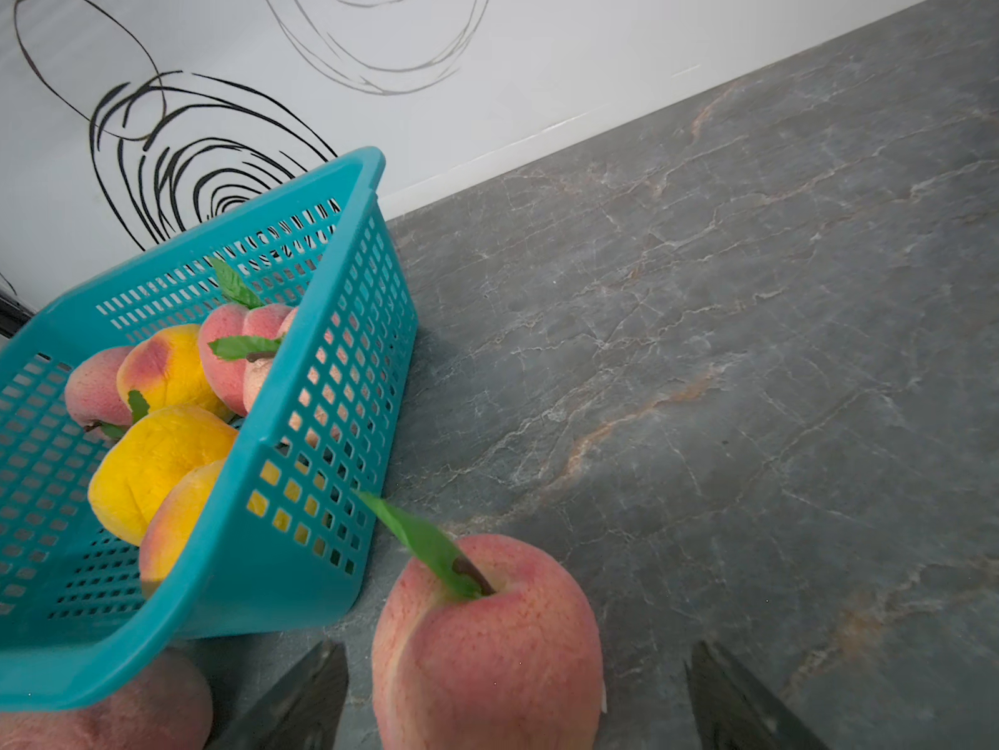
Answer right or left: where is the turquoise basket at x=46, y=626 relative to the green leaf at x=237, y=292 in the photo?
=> Left
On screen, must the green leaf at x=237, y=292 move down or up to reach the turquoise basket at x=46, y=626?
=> Down
